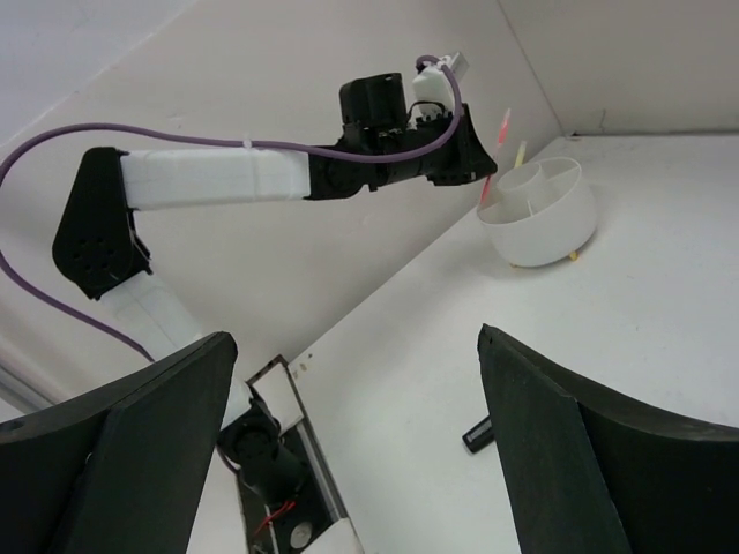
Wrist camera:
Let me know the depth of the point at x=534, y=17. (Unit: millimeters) 798 millimeters
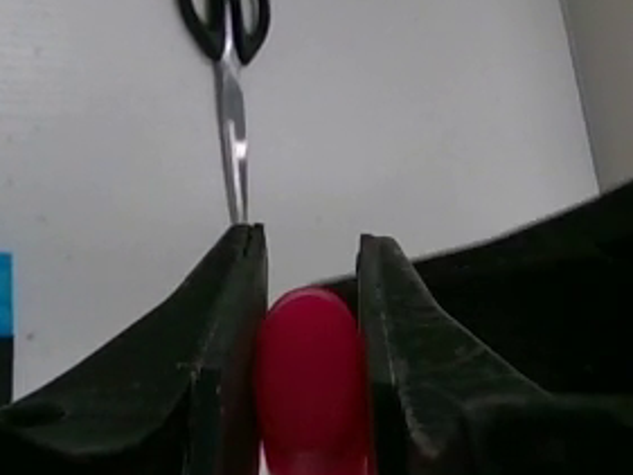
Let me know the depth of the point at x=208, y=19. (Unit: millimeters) 467 millimeters
